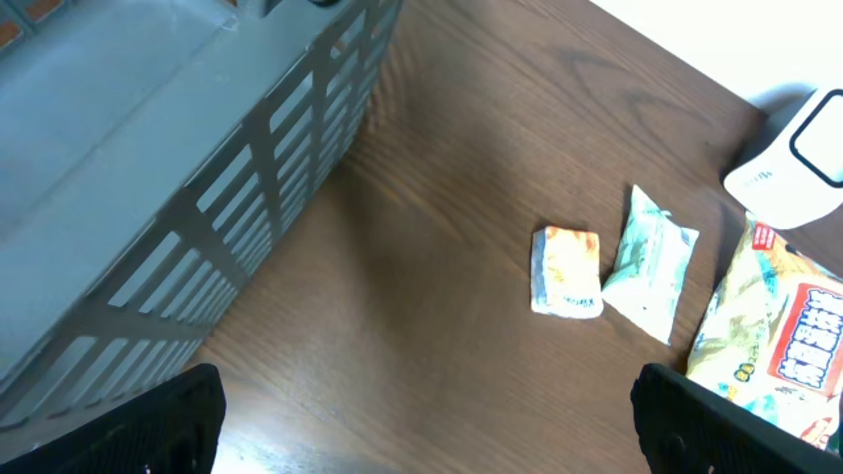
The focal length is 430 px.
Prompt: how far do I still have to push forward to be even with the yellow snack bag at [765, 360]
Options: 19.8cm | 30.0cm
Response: 19.8cm

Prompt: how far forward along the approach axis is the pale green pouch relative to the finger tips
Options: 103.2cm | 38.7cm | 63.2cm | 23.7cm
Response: 23.7cm

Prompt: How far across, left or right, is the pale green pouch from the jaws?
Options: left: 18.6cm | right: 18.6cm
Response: right: 18.6cm

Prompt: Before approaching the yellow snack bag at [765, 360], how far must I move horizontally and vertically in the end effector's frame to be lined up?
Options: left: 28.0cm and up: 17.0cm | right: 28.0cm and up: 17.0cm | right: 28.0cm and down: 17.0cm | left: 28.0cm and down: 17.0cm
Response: right: 28.0cm and down: 17.0cm

